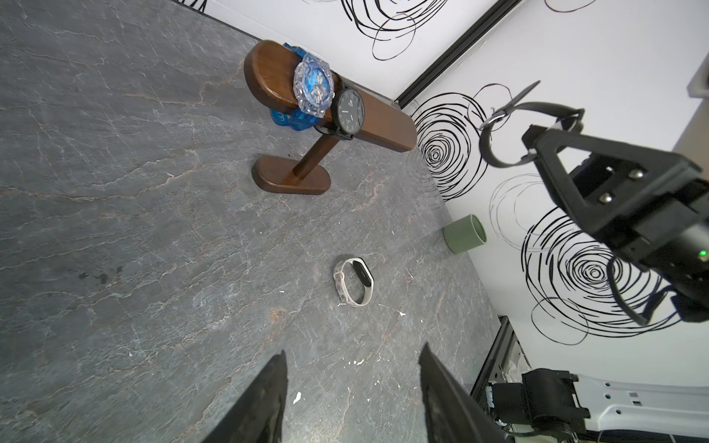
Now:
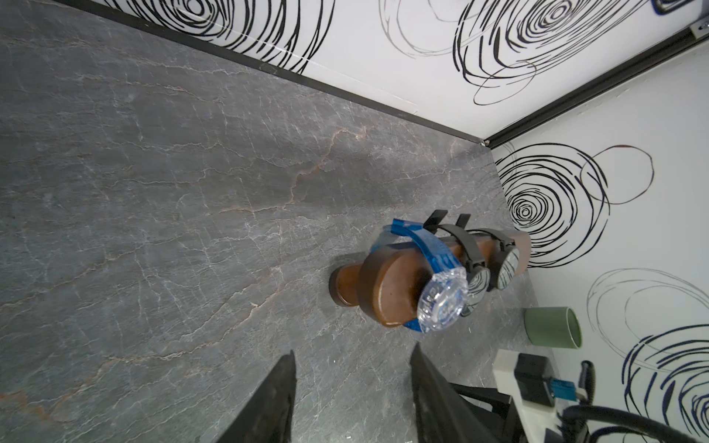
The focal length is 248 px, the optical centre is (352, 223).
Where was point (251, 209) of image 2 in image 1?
[158, 99]
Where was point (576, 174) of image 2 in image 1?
[465, 114]
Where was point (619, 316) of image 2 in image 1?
[511, 218]
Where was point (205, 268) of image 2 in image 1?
[112, 136]
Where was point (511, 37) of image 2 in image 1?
out of view
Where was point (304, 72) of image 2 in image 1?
[205, 10]
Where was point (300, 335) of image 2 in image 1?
[222, 206]
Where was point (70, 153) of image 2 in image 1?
out of view
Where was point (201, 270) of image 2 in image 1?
[108, 137]
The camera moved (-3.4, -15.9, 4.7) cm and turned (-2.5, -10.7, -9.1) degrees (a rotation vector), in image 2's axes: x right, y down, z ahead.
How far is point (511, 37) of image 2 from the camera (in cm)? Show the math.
In image 1: out of view, so can't triangulate
Depth by eye ≈ 40.8 cm
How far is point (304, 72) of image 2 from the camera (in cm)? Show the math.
In image 1: (205, 10)
Lens distortion: small, but non-square pixels can throw off triangulation
Depth by eye ≈ 38.0 cm
